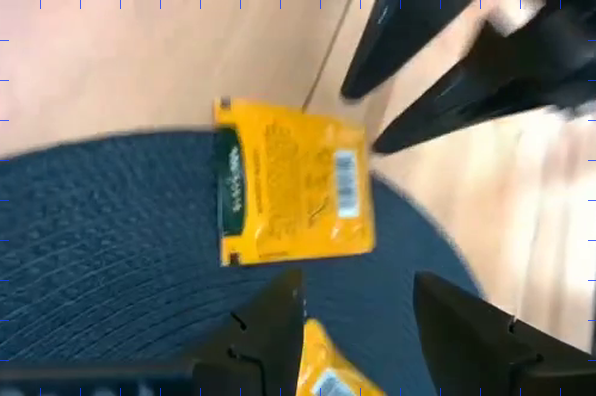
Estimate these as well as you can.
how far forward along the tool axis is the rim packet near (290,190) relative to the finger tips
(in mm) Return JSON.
{"answer_mm": 58}
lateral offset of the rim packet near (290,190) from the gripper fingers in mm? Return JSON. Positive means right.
{"right_mm": -26}
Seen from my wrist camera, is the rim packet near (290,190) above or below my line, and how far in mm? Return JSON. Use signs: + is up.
{"up_mm": 12}
